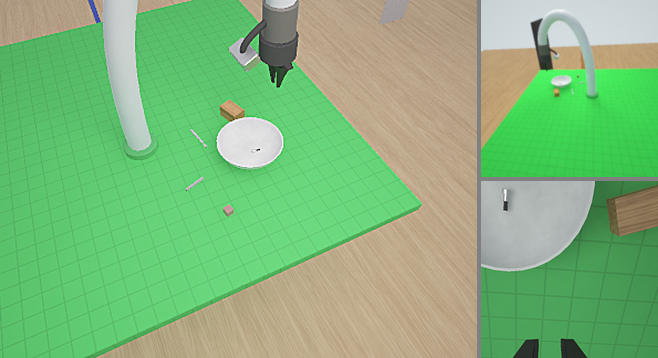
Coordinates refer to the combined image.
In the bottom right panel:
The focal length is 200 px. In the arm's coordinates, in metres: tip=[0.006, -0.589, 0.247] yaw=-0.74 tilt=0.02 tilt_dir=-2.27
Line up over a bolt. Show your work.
Bolt: pixel (506, 198)
Where the gripper would land: (549, 266)
Gap right in the picture ≈ -0.045 m
Gap up in the picture ≈ 0.079 m
Picture right, in the arm's axes = (cos(yaw), sin(yaw)) = (cos(-0.74), sin(-0.74)) = (0.738, -0.674)
Picture up, in the arm's axes = (-sin(yaw), cos(yaw)) = (0.674, 0.738)
Move = gap right · picture right + gap up · picture up = -0.045 · (0.738, -0.674) + 0.079 · (0.674, 0.738) = (0.020, 0.089) m
Target = tip + move = (0.006, -0.589) + (0.020, 0.089) = (0.026, -0.500) m
Length of the move = √(0.020² + 0.089²) = 0.091 m
Lined up already (within 0.02 m)? 0.091 ≥ 0.02, so no
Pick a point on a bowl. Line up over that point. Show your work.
Bowl: pixel (494, 230)
Where the gripper would land: (549, 266)
Gap right in the picture ≈ -0.062 m
Gap up in the picture ≈ 0.046 m
Picture right, in the arm's axes = (cos(yaw), sin(yaw)) = (cos(-0.74), sin(-0.74)) = (0.738, -0.674)
Picture up, in the arm's axes = (-sin(yaw), cos(yaw)) = (0.674, 0.738)
Move = gap right · picture right + gap up · picture up = -0.062 · (0.738, -0.674) + 0.046 · (0.674, 0.738) = (-0.015, 0.076) m
Target = tip + move = (0.006, -0.589) + (-0.015, 0.076) = (-0.009, -0.513) m
Length of the move = √((-0.015)² + 0.076²) = 0.077 m
Lined up already (within 0.02 m)? 0.077 ≥ 0.02, so no
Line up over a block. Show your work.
Block: pixel (642, 209)
Where the gripper would land: (549, 266)
Gap right in the picture ≈ 0.095 m
Gap up in the picture ≈ 0.071 m
Picture right, in the arm's axes = (cos(yaw), sin(yaw)) = (cos(-0.74), sin(-0.74)) = (0.738, -0.674)
Picture up, in the arm's axes = (-sin(yaw), cos(yaw)) = (0.674, 0.738)
Move = gap right · picture right + gap up · picture up = 0.095 · (0.738, -0.674) + 0.071 · (0.674, 0.738) = (0.118, -0.012) m
Target = tip + move = (0.006, -0.589) + (0.118, -0.012) = (0.124, -0.601) m
Length of the move = √(0.118² + (-0.012)²) = 0.119 m
Lined up already (within 0.02 m)? 0.119 ≥ 0.02, so no
